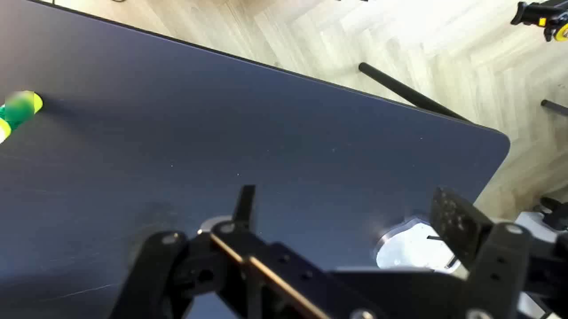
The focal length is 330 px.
1. Where along the depth axis is the spot at pixel (342,237), counting from the camera?
A. 1558 millimetres
B. 782 millimetres
B.
2. how far behind the spot at pixel (94,202), depth-wise, is the spot at pixel (460,14)?
A. 1753 millimetres
B. 3769 millimetres
C. 815 millimetres
D. 8105 millimetres
C.
3. In this picture, how far from the camera is the spot at pixel (22,248)?
A. 328 millimetres
B. 603 millimetres
B.
